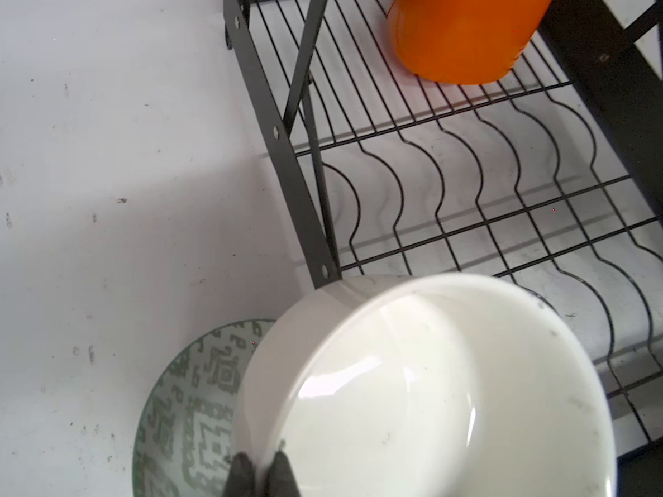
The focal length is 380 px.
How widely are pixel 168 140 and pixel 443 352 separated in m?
0.258

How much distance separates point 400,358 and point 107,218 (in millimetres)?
236

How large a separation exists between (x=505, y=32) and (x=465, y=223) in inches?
5.37

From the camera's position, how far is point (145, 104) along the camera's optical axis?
0.982ft

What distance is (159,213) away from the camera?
273 mm

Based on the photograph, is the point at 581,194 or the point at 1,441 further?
the point at 581,194

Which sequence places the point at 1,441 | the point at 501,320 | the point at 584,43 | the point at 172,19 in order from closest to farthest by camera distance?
1. the point at 501,320
2. the point at 1,441
3. the point at 172,19
4. the point at 584,43

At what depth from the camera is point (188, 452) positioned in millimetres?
182

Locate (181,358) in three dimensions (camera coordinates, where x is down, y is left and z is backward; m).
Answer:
(0.051, 0.074, -0.175)

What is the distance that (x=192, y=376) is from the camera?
184 millimetres

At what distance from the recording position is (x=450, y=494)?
14.9 centimetres

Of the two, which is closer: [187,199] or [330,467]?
[330,467]

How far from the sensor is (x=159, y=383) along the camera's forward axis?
0.166 metres

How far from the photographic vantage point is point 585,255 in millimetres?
338

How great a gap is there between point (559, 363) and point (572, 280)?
230 millimetres

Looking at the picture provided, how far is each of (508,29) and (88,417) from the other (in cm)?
39.6

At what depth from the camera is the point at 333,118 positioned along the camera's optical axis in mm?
325

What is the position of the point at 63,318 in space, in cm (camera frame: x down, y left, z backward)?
(4.6, 18.7, -23.2)

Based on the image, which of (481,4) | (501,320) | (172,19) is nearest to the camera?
(501,320)

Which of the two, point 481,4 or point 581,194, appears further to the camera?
point 581,194

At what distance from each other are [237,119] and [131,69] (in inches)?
4.12

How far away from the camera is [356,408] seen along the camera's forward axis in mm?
138

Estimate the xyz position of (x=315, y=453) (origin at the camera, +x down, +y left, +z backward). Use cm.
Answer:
(6.7, 0.6, -13.2)
